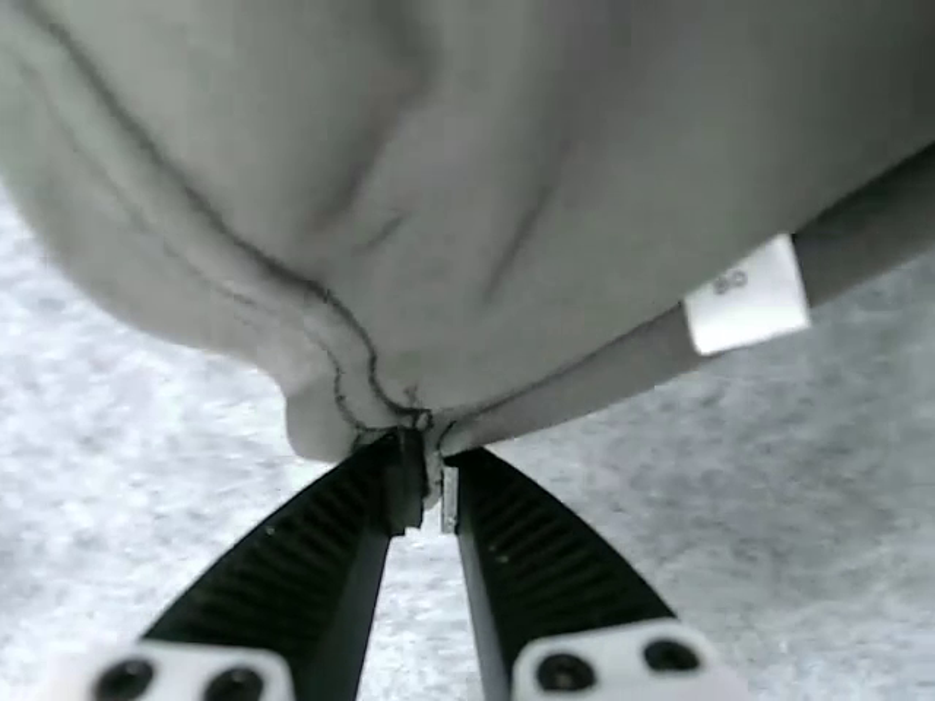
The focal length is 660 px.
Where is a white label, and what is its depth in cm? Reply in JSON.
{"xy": [745, 297], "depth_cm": 10.2}
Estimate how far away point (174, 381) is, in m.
0.12
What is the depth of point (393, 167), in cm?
10.0
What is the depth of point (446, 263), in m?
0.11
